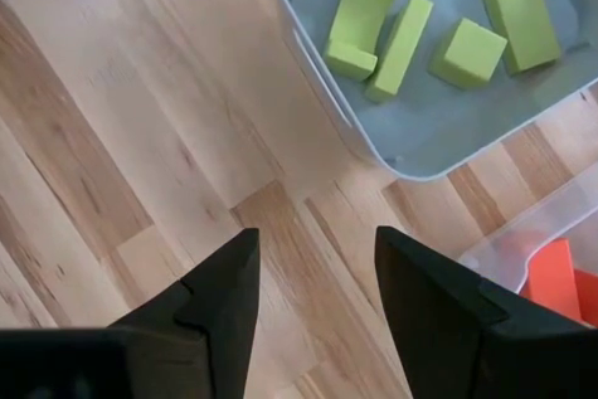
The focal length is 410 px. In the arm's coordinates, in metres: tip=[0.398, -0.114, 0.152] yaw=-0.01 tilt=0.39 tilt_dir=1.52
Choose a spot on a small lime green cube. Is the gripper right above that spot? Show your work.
Small lime green cube: pixel (468, 53)
Spot straight below the gripper: (297, 209)
Gap right in the image ≈ 0.100 m
Gap up in the image ≈ 0.094 m
Image right, in the arm's axes = (cos(yaw), sin(yaw)) = (cos(-0.01), sin(-0.01)) = (1.000, -0.010)
Image up, in the arm's axes = (-sin(yaw), cos(yaw)) = (0.010, 1.000)
Move = gap right × image right + gap up × image up = 0.100 × (1.000, -0.010) + 0.094 × (0.010, 1.000) = (0.101, 0.093) m
New position = tip + move = (0.398, -0.114) + (0.101, 0.093) = (0.499, -0.021) m
Distance to move = √(0.101² + 0.093²) = 0.137 m
Lined up (within 0.02 m)? 0.137 ≥ 0.02, so no
